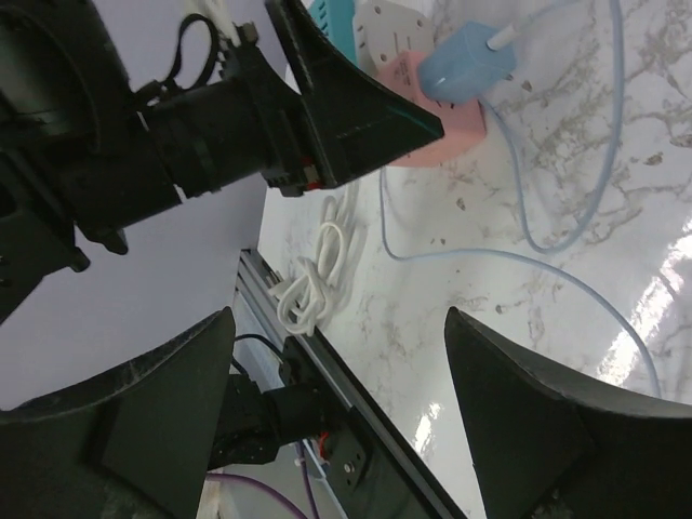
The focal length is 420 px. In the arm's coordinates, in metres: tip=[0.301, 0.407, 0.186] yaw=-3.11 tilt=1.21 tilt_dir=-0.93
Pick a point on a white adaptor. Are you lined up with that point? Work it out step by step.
White adaptor: pixel (387, 27)
Spot straight below the gripper: (587, 295)
Error right in the image ≈ -0.112 m
Error up in the image ≈ 0.193 m
Image right, in the arm's axes = (cos(yaw), sin(yaw)) = (cos(-3.11), sin(-3.11)) = (-1.000, -0.032)
Image up, in the arm's axes = (-sin(yaw), cos(yaw)) = (0.032, -1.000)
Move = error right × image right + error up × image up = -0.112 × (-1.000, -0.032) + 0.193 × (0.032, -1.000) = (0.118, -0.189) m
New position = tip + move = (0.301, 0.407) + (0.118, -0.189) = (0.419, 0.218) m
Distance to move = √(0.118² + (-0.189)²) = 0.223 m
Lined up (within 0.02 m)? 0.223 ≥ 0.02, so no
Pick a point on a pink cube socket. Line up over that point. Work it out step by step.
Pink cube socket: pixel (462, 119)
Spot straight below the gripper: (587, 295)
Error right in the image ≈ -0.067 m
Error up in the image ≈ 0.116 m
Image right, in the arm's axes = (cos(yaw), sin(yaw)) = (cos(-3.11), sin(-3.11)) = (-1.000, -0.032)
Image up, in the arm's axes = (-sin(yaw), cos(yaw)) = (0.032, -1.000)
Move = error right × image right + error up × image up = -0.067 × (-1.000, -0.032) + 0.116 × (0.032, -1.000) = (0.071, -0.114) m
New position = tip + move = (0.301, 0.407) + (0.071, -0.114) = (0.372, 0.293) m
Distance to move = √(0.071² + (-0.114)²) = 0.134 m
Lined up to begin with (within 0.02 m)? 0.134 ≥ 0.02, so no
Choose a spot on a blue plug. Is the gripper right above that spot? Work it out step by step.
Blue plug: pixel (462, 67)
Spot straight below the gripper: (587, 295)
Error right in the image ≈ -0.042 m
Error up in the image ≈ 0.134 m
Image right, in the arm's axes = (cos(yaw), sin(yaw)) = (cos(-3.11), sin(-3.11)) = (-1.000, -0.032)
Image up, in the arm's axes = (-sin(yaw), cos(yaw)) = (0.032, -1.000)
Move = error right × image right + error up × image up = -0.042 × (-1.000, -0.032) + 0.134 × (0.032, -1.000) = (0.046, -0.133) m
New position = tip + move = (0.301, 0.407) + (0.046, -0.133) = (0.347, 0.274) m
Distance to move = √(0.046² + (-0.133)²) = 0.141 m
Lined up (within 0.02 m)? 0.141 ≥ 0.02, so no
